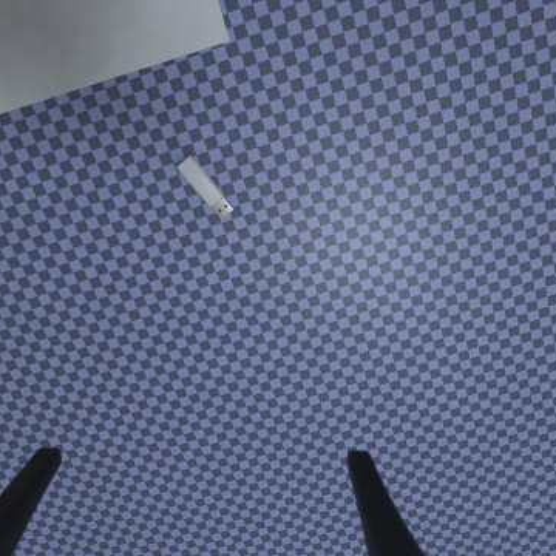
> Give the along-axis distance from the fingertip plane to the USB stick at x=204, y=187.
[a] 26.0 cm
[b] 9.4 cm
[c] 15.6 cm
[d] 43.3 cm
a
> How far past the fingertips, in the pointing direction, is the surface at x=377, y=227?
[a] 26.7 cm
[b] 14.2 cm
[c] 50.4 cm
a
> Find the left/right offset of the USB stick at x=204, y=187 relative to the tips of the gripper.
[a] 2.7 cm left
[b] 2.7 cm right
a
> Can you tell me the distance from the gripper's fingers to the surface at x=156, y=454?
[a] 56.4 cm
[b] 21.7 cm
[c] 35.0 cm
c
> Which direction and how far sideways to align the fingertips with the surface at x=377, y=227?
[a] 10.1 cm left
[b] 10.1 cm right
b
